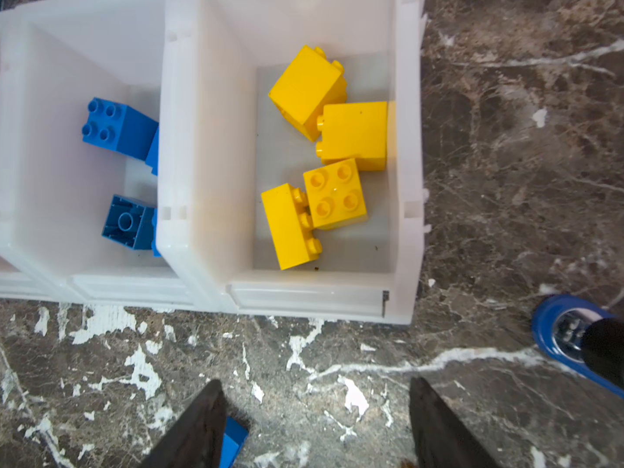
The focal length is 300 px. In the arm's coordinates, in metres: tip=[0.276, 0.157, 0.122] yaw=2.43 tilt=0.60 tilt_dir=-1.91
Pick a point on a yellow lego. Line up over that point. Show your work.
Yellow lego: pixel (310, 86)
Going straight down, the gripper lands at: (352, 318)
Error right in the image ≈ -0.020 m
Error up in the image ≈ 0.140 m
Image right, in the arm's axes = (cos(yaw), sin(yaw)) = (cos(2.43), sin(2.43)) = (-0.757, 0.653)
Image up, in the arm's axes = (-sin(yaw), cos(yaw)) = (-0.653, -0.757)
Move = error right × image right + error up × image up = -0.020 × (-0.757, 0.653) + 0.140 × (-0.653, -0.757) = (-0.076, -0.119) m
Target = tip + move = (0.276, 0.157) + (-0.076, -0.119) = (0.200, 0.038) m
Distance to move = √((-0.076)² + (-0.119)²) = 0.141 m
Lined up before the move (within 0.02 m)? 0.141 ≥ 0.02, so no
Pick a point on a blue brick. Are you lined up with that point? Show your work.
Blue brick: pixel (120, 130)
Going straight down, the gripper lands at: (352, 318)
Error right in the image ≈ -0.156 m
Error up in the image ≈ 0.124 m
Image right, in the arm's axes = (cos(yaw), sin(yaw)) = (cos(2.43), sin(2.43)) = (-0.757, 0.653)
Image up, in the arm's axes = (-sin(yaw), cos(yaw)) = (-0.653, -0.757)
Move = error right × image right + error up × image up = -0.156 × (-0.757, 0.653) + 0.124 × (-0.653, -0.757) = (0.037, -0.196) m
Target = tip + move = (0.276, 0.157) + (0.037, -0.196) = (0.313, -0.039) m
Distance to move = √(0.037² + (-0.196)²) = 0.199 m
Lined up (within 0.02 m)? 0.199 ≥ 0.02, so no
